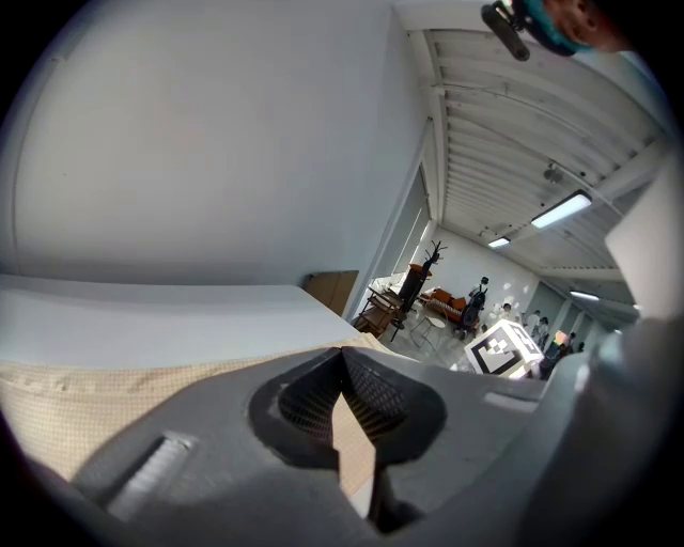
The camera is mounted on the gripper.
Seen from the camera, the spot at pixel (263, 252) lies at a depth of 0.57 m.
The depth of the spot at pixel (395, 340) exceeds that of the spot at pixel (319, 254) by 1.89 m.
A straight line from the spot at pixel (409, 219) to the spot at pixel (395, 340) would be 2.22 m long.
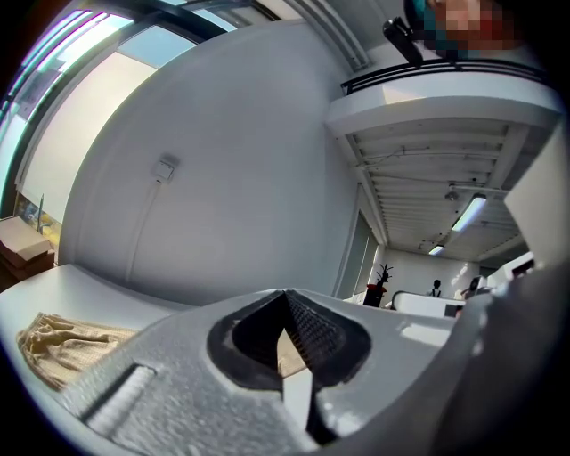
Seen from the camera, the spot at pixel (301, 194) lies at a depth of 1.01 m.
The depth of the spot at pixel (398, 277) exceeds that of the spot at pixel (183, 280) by 3.66 m.
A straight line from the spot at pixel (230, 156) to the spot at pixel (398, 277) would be 6.43 m long.
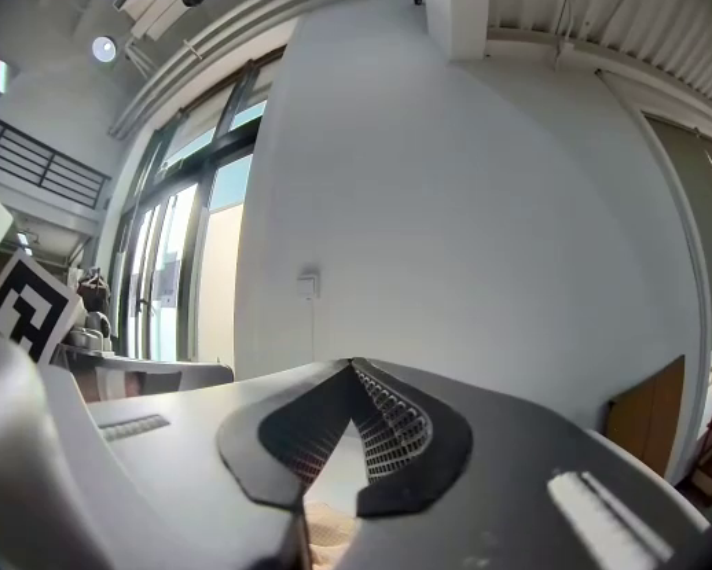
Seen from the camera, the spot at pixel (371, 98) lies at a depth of 0.79 m.
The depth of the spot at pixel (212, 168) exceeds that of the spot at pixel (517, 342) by 0.99 m.
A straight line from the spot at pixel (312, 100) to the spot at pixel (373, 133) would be 0.52 m long.
